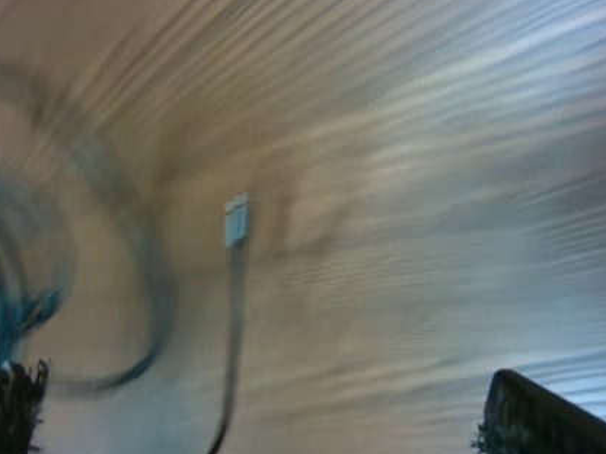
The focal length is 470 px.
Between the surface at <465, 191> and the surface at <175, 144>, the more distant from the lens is the surface at <175, 144>.
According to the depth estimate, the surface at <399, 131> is 27.5 cm from the camera.
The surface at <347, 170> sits 29.4 cm from the camera.
